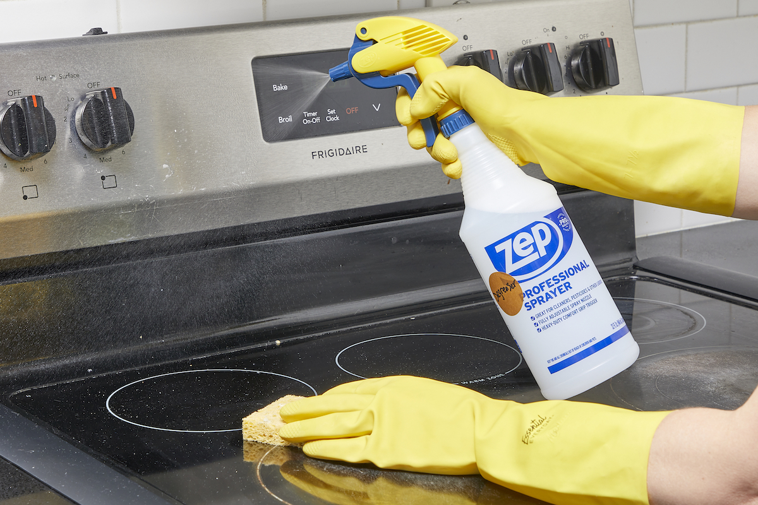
Please give distance of the sponge seen at <266, 423> from the yellow trigger sprayer seen at <508, 226>. No need to be exact.
22 cm

Okay, and how long is the yellow trigger sprayer seen at <508, 226>? No need to be exact.
30 cm

What's the camera's distance to the yellow trigger sprayer seen at <508, 226>? No need to be exact.
70 cm

